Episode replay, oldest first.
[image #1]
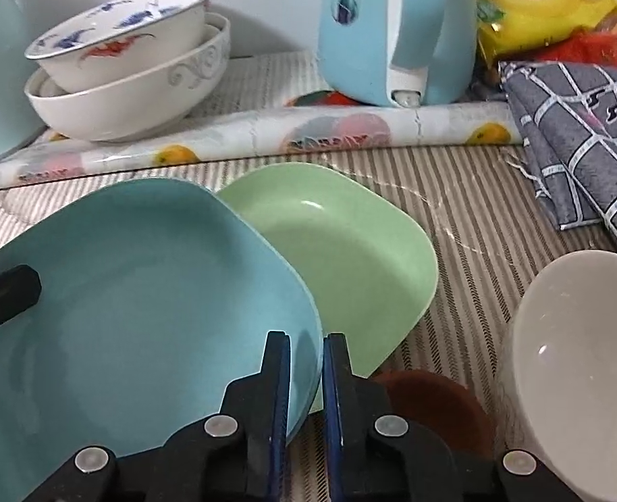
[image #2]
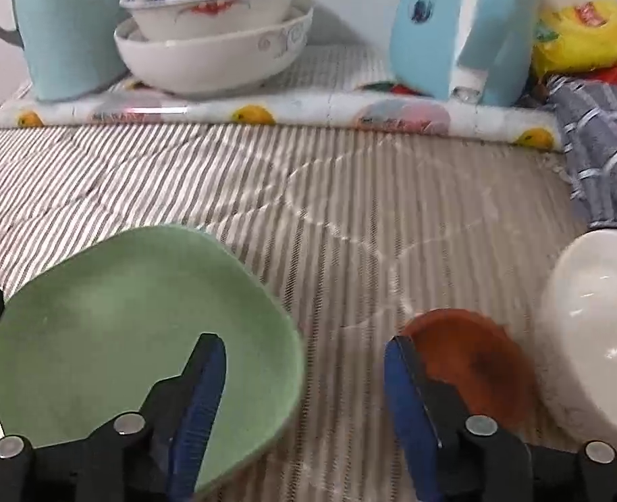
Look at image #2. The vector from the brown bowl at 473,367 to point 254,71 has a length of twenty-eight centimetres.
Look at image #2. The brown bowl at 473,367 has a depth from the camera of twenty centimetres.
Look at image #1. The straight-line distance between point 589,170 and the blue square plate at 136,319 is twenty-eight centimetres.
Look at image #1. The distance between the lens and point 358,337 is twenty-two centimetres.
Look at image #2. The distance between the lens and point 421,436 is eight centimetres.
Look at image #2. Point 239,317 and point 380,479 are eleven centimetres apart.
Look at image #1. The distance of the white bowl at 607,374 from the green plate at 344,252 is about eighteen centimetres.
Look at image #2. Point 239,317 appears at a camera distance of twenty-one centimetres.
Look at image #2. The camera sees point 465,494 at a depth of six centimetres.
